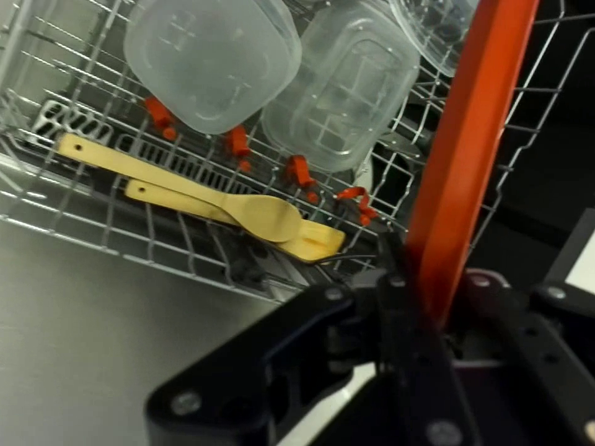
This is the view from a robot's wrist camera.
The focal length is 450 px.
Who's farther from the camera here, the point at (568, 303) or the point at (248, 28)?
the point at (248, 28)
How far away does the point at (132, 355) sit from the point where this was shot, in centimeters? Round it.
50 cm
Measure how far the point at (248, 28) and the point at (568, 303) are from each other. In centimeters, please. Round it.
42 cm
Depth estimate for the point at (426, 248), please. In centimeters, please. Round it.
13 cm
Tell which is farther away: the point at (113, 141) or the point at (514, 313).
the point at (113, 141)
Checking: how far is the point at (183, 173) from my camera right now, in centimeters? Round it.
58 cm
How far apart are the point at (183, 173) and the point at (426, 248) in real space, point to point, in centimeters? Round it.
49 cm
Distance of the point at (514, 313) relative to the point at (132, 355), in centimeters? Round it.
47 cm
